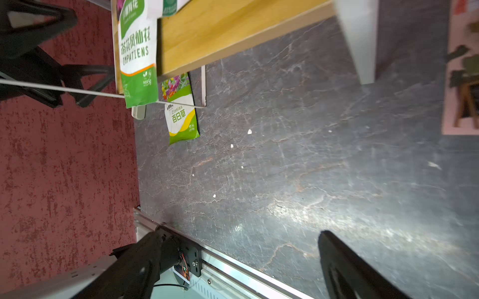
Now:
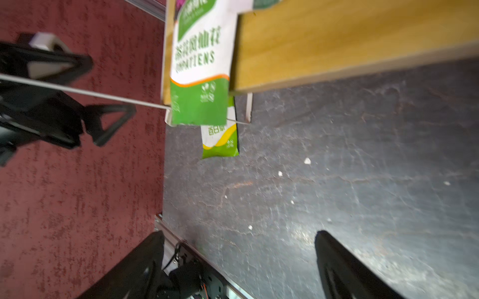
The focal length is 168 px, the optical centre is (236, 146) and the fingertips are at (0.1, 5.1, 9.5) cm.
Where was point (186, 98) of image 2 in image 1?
[133, 85]
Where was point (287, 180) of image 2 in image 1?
[237, 150]
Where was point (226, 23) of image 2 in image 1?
[151, 25]
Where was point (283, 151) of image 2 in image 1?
[232, 127]
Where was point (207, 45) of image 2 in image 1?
[142, 41]
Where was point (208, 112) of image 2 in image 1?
[149, 94]
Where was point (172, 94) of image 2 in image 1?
[123, 84]
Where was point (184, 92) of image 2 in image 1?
[131, 80]
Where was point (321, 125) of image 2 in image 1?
[256, 101]
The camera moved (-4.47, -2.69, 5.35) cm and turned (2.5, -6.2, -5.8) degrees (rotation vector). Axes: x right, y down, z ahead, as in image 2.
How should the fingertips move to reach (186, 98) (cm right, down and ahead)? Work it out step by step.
In image 1: (133, 85)
Lens distortion: small
Without the rotation = (133, 85) rotated by (-2.5, 6.2, 5.8) degrees = (164, 88)
Parallax in x = 164 - 186 = -22 px
Pixels from centre = 164 - 236 = -72 px
Depth = (focal length × move right - pixels from centre × move ahead) / parallax = (168 × (-4.47) - (-72) × 5.35) / (-22) = (-750.96 - (-385.2)) / (-22) = -365.76 / (-22) = 16.6 cm
Right of the camera ≈ -4.9 cm
Down from the camera ≈ -4.4 cm
Offset = (right, down, depth) - fingertips = (-4.9, -4.4, 16.6) - (0.1, 5.1, 9.5) = (-5.0, -9.5, 7.1) cm
Would the fingertips close on that exact spot? no
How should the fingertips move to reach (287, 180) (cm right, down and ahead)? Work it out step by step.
In image 1: (237, 150)
Lens distortion: small
Without the rotation = (237, 150) rotated by (-2.5, 6.2, 5.8) degrees = (254, 158)
Parallax in x = 254 - 287 = -33 px
Pixels from centre = 254 - 236 = 18 px
Depth = (focal length × move right - pixels from centre × move ahead) / parallax = (168 × (-4.47) - 18 × 5.35) / (-33) = (-750.96 - 96.3) / (-33) = -847.26 / (-33) = 25.7 cm
Right of the camera ≈ 7.8 cm
Down from the camera ≈ 4.9 cm
Offset = (right, down, depth) - fingertips = (7.8, 4.9, 25.7) - (0.1, 5.1, 9.5) = (7.7, -0.2, 16.2) cm
Would the fingertips close on that exact spot? no
